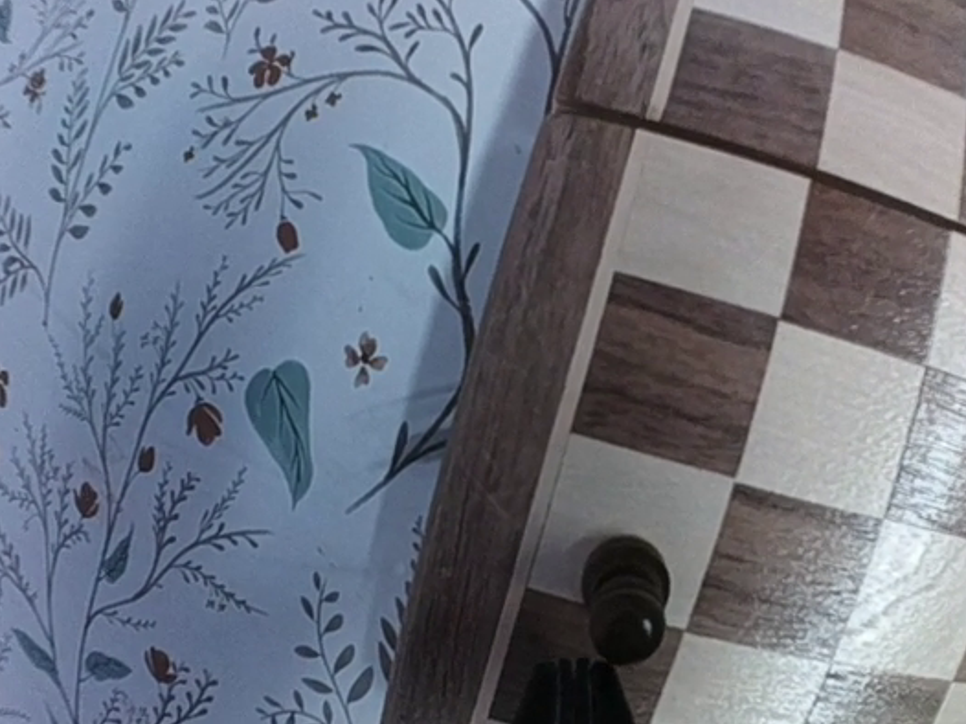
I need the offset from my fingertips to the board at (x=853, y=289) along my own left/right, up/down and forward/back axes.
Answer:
5.1 cm to the right, 5.5 cm up and 4.0 cm forward to reach the board at (x=853, y=289).
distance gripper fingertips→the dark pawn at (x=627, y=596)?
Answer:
About 1.9 cm.
